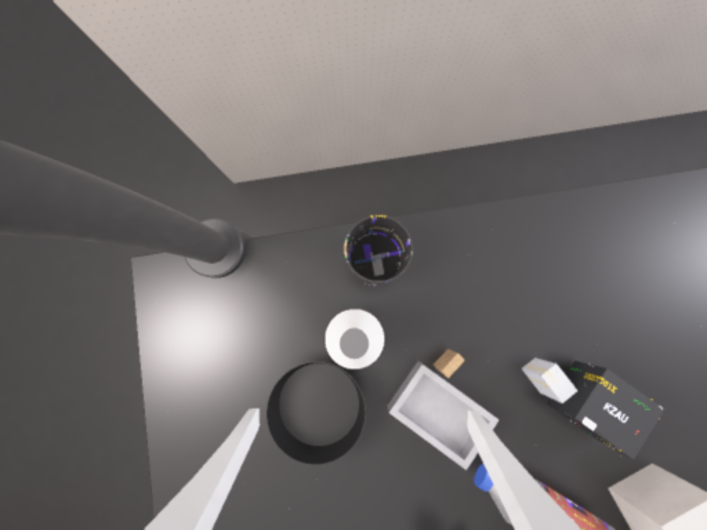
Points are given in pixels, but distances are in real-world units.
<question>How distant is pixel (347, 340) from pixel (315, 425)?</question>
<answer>24 cm</answer>
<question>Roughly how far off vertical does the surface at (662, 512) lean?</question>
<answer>0°</answer>
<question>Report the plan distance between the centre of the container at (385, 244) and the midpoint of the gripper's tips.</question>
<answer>11 cm</answer>
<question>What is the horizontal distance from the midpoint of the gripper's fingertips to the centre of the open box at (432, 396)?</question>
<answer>16 cm</answer>
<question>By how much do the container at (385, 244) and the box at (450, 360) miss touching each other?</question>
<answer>13 cm</answer>
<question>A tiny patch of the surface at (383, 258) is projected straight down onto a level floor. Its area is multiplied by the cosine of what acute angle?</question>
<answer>0°</answer>
